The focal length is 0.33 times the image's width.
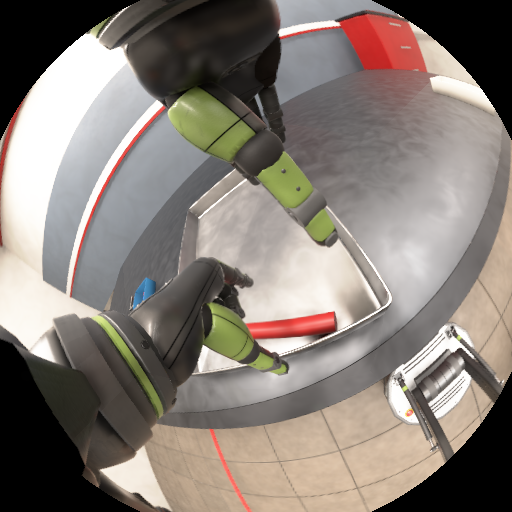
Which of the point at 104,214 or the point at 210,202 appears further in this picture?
the point at 104,214

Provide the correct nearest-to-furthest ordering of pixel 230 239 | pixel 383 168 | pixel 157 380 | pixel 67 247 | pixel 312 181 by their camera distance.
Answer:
1. pixel 157 380
2. pixel 383 168
3. pixel 312 181
4. pixel 230 239
5. pixel 67 247

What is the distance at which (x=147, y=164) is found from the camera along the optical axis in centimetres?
128.2

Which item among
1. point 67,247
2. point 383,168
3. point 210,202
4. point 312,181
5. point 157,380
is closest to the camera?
point 157,380

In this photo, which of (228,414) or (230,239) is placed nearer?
(228,414)

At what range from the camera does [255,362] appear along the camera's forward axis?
0.367 ft

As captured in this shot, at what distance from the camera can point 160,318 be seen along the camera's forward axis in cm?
6.5

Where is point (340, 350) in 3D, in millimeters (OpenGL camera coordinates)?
(111, -124, -179)

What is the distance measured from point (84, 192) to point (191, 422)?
7.447ft

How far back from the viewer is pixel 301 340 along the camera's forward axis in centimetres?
21.5

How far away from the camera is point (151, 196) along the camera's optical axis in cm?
152.0

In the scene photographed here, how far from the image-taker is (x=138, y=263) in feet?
3.27

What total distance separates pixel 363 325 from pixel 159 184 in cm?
193.2

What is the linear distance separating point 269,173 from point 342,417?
4.053 feet

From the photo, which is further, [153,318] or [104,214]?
[104,214]

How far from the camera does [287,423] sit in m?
0.72

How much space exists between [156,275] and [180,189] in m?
0.87

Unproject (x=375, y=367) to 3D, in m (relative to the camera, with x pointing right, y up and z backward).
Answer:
(0.141, -0.132, -0.134)

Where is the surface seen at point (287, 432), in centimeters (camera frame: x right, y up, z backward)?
(21.3, -119.2, -67.9)

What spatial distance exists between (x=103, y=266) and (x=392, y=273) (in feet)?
9.61

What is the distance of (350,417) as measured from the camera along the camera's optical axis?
55.4cm

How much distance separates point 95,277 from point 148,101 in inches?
100.76

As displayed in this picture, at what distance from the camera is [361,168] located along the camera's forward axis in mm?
289
